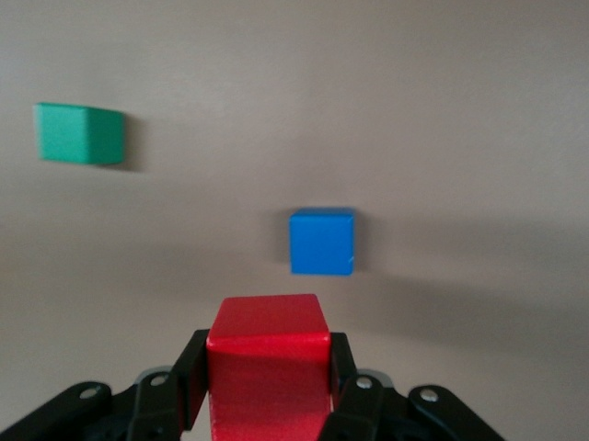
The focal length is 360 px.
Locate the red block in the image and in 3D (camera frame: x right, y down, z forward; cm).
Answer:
[269,368], at (-1.1, 5.7, 13.7)

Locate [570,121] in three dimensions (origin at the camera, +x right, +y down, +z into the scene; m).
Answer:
(0.213, -0.078, 0.275)

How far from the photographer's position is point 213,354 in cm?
13.6

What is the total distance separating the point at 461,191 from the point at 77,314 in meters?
0.415

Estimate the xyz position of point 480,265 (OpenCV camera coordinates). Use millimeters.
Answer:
(159, 38, 306)

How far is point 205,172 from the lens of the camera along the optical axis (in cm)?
33.7

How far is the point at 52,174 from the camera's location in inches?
14.49

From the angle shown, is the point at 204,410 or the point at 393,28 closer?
the point at 393,28

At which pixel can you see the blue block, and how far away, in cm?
(322, 241), 27.9 cm

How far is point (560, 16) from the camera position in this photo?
26.4cm

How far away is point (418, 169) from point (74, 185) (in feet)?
1.116

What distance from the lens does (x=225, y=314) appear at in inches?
6.27

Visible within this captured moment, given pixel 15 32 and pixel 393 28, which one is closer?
pixel 393 28

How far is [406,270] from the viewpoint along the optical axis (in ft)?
1.046

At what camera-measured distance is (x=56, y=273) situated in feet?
1.276

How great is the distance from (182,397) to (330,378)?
0.187 feet

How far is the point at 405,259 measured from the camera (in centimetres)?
31.7

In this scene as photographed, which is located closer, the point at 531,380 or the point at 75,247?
the point at 531,380

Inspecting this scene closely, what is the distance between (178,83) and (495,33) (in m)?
0.270
